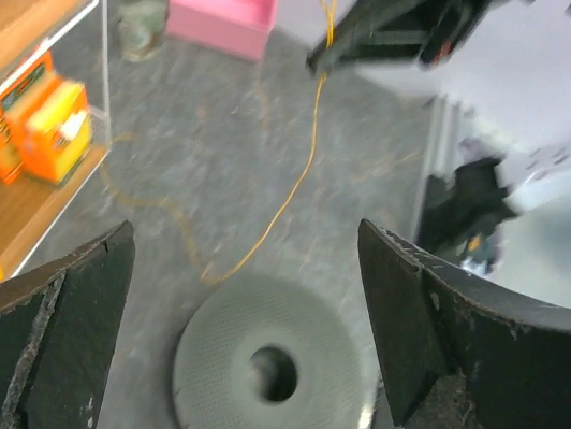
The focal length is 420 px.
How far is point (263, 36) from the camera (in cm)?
68.3
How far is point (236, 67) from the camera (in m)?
0.715
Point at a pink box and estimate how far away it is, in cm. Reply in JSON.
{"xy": [224, 0], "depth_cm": 79.0}
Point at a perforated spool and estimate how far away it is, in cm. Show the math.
Position in the image: (267, 363)
Opposite edges: (176, 354), (356, 354)
Size in the image = 356 - 176 = 180 px
True size ≈ 19.4 cm
Distance from the camera = focal length · true size / size in the image = 420 · 19.4 / 180 = 45.3 cm
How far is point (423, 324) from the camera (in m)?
0.094
